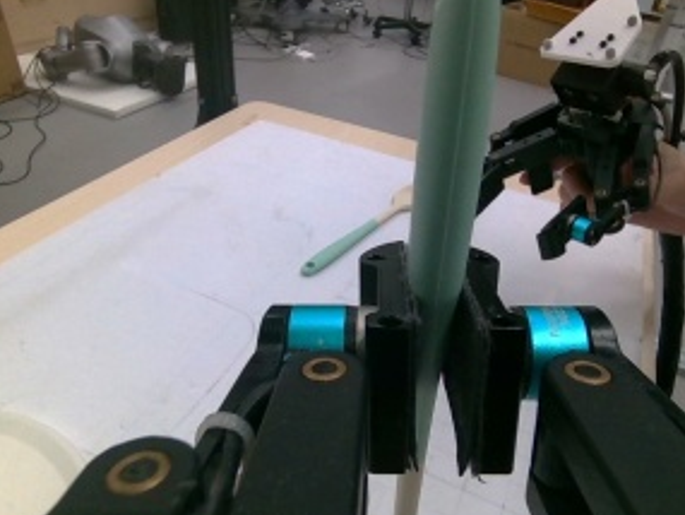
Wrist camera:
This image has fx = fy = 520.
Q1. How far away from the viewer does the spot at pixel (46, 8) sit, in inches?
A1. It's 103.1in away.

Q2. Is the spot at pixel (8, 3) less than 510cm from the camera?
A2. yep

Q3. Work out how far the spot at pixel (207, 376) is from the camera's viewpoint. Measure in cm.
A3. 36.1cm, roughly.

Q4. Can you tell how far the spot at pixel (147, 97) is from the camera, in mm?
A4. 2326mm or so.

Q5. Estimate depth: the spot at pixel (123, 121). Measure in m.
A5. Depth: 2.200m.

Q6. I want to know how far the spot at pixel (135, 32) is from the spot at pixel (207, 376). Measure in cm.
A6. The distance is about 251.5cm.

